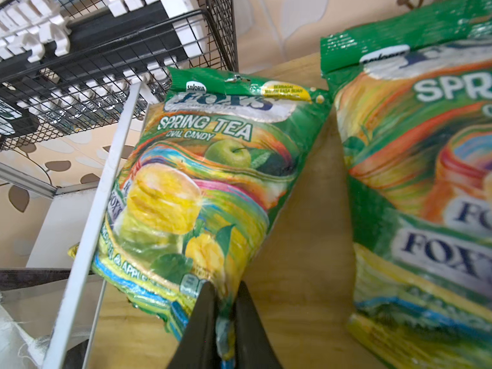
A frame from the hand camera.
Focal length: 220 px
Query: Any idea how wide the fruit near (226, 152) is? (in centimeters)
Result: around 1.3 centimeters
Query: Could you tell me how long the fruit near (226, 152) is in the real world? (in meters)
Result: around 0.021 meters
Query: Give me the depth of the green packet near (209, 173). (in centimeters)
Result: around 9.9 centimeters
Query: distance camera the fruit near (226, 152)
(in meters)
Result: around 0.103 meters
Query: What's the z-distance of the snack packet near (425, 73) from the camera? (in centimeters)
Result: around 9.1 centimeters
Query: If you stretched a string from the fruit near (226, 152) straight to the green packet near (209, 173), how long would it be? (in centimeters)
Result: around 1.3 centimeters
